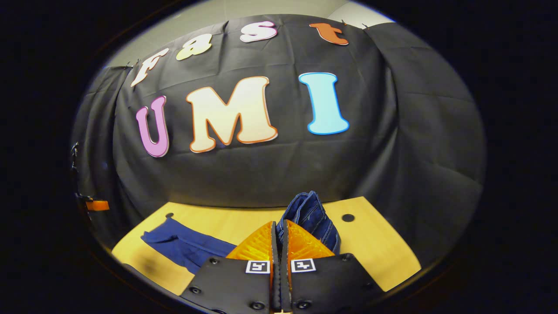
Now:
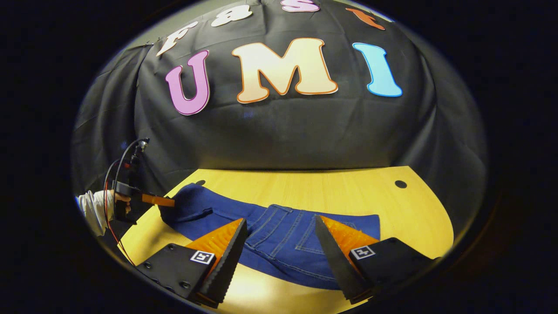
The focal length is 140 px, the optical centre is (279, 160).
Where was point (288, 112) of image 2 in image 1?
[233, 160]
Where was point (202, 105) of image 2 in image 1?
[164, 150]
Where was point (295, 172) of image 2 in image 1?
[247, 210]
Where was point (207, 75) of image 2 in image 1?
[165, 122]
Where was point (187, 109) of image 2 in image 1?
[153, 152]
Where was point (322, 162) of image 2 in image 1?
[270, 201]
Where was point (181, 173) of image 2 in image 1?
[155, 204]
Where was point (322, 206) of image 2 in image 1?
hidden
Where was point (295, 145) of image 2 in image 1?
[242, 188]
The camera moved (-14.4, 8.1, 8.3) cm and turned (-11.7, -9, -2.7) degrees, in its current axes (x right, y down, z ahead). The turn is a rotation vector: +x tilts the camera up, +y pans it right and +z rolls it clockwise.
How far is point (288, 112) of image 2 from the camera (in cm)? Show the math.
Match in image 1: (233, 160)
Lens distortion: too large to triangulate
Depth by eye ≈ 52.3 cm
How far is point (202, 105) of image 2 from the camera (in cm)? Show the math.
Match in image 1: (164, 150)
Lens distortion: too large to triangulate
Depth by eye ≈ 56.3 cm
